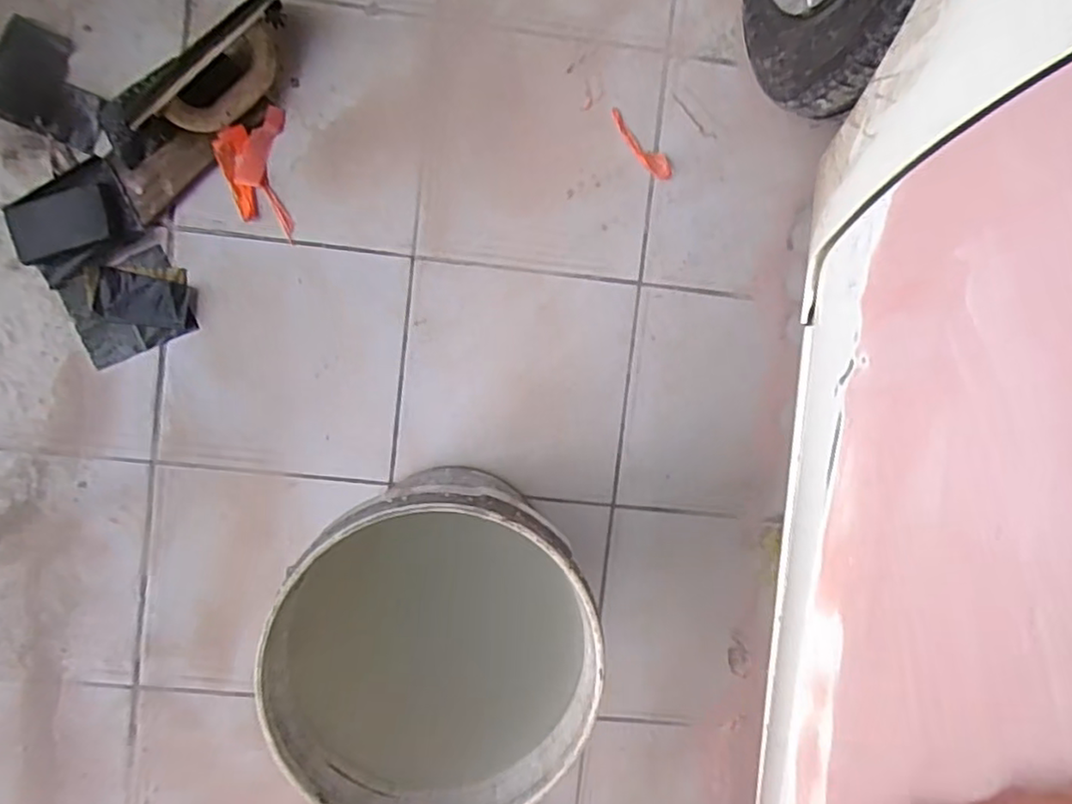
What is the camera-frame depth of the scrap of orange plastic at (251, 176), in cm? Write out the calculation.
Edge pixels: (276, 106), (287, 238)
True span across the line of sight ≈ 16.9 cm
Apparent span = √((287 - 276)² + (238 - 106)²) = 132 px
Focal length ≈ 670 px
Distance from the camera = focal length × true span / apparent span = 670 × 16.9 / 132 = 85.8 cm
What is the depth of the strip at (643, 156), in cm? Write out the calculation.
Edge pixels: (611, 114), (672, 175)
True span across the line of sight ≈ 11.7 cm
Apparent span = √((672 - 611)² + (175 - 114)²) = 86 px
Distance from the camera = focal length × true span / apparent span = 670 × 11.7 / 86 = 91.2 cm
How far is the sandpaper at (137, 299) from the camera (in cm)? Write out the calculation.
Edge pixels: (74, 325), (187, 277)
True span across the line of sight ≈ 15.7 cm
Apparent span = √((187 - 74)² + (325 - 277)²) = 123 px
Distance from the camera = focal length × true span / apparent span = 670 × 15.7 / 123 = 85.5 cm
